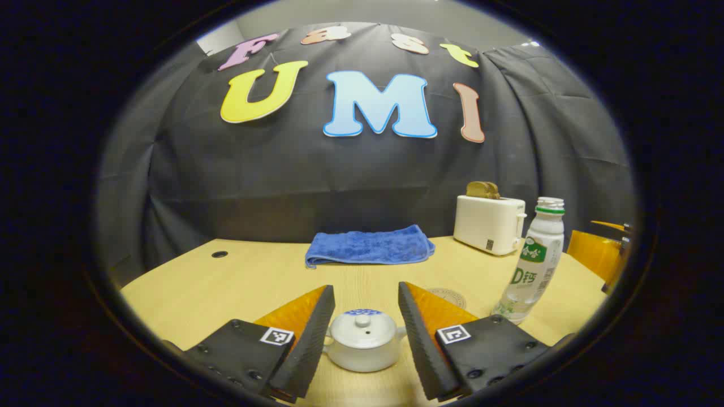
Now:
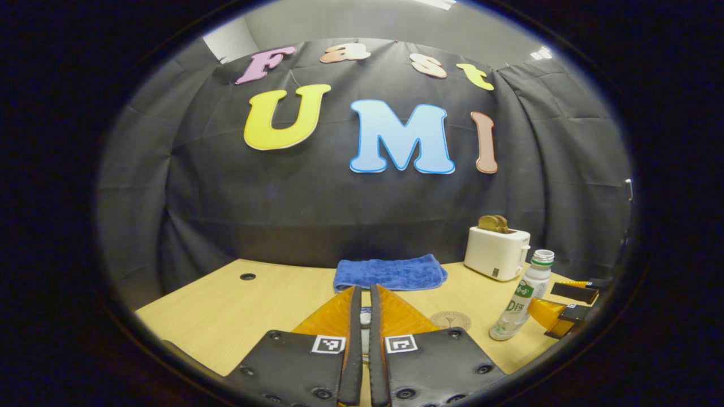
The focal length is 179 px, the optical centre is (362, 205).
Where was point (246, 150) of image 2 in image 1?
[222, 126]
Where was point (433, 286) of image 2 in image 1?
[418, 259]
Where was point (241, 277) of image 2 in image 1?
[213, 255]
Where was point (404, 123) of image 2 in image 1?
[381, 90]
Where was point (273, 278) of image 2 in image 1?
[245, 255]
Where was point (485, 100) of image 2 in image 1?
[469, 76]
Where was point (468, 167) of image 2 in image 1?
[452, 134]
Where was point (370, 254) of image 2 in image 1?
[350, 227]
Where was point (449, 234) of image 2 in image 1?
[435, 207]
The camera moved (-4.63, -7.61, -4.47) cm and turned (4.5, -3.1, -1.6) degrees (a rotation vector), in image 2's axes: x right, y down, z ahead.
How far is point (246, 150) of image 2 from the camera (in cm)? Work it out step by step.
Same point in image 1: (222, 126)
Lens distortion: too large to triangulate
Estimated depth ≈ 54.2 cm
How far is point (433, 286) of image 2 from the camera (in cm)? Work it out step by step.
Same point in image 1: (418, 259)
Lens distortion: too large to triangulate
Estimated depth ≈ 45.2 cm
